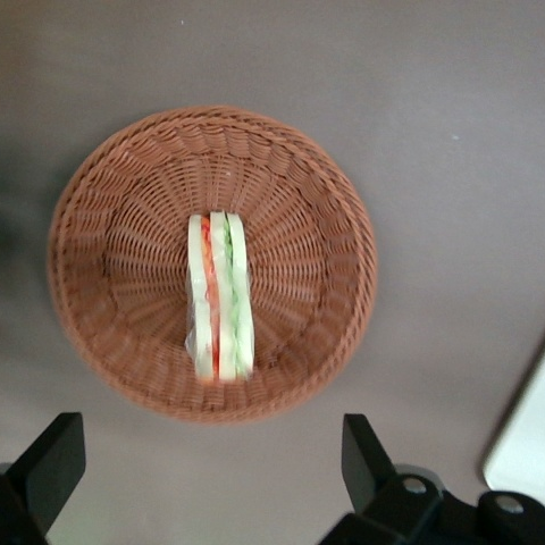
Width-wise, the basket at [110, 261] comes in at 29.4 cm.
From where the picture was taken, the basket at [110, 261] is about 43.9 cm away.
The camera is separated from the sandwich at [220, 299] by 36.5 cm.
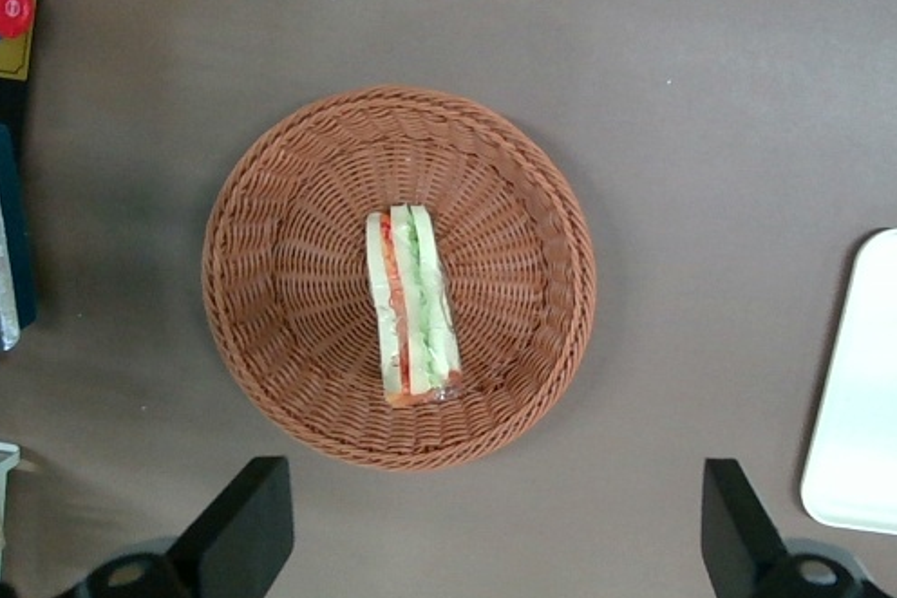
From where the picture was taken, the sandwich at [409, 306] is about 49.0 cm away.
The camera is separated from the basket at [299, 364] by 57.1 cm.
